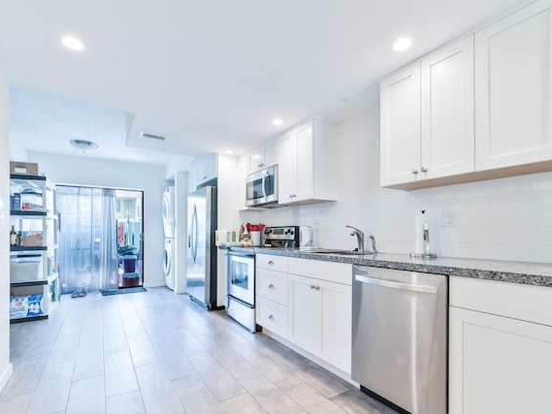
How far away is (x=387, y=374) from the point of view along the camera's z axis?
1.74 meters

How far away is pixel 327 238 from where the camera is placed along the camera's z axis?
314 cm

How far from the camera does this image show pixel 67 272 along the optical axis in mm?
5452

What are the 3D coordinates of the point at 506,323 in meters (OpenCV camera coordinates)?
(0.99, 0.50, 1.25)

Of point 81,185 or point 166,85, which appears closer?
point 166,85

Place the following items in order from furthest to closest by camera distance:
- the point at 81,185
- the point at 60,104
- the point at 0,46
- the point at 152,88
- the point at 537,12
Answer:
the point at 81,185, the point at 60,104, the point at 152,88, the point at 0,46, the point at 537,12

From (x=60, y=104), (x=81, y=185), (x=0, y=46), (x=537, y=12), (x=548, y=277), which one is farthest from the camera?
(x=81, y=185)

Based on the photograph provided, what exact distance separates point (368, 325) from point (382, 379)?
312 millimetres

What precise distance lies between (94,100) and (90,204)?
3.68 m

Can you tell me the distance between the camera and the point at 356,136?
9.49 feet

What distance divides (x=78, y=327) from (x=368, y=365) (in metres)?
3.34

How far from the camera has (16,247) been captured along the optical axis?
12.3 ft

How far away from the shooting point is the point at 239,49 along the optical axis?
190 centimetres

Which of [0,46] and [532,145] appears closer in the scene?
[532,145]

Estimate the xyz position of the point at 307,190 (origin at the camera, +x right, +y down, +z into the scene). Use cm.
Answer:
(32, -17, 298)

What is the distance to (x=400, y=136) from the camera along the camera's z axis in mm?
2065

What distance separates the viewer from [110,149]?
5.11 m

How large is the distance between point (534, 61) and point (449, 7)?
49 cm

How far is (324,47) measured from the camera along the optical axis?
73.0 inches

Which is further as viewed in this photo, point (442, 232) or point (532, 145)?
point (442, 232)

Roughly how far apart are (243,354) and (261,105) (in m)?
2.26

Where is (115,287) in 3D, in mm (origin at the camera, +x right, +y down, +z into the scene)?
(-3090, 1557, 5793)

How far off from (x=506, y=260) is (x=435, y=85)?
116 centimetres
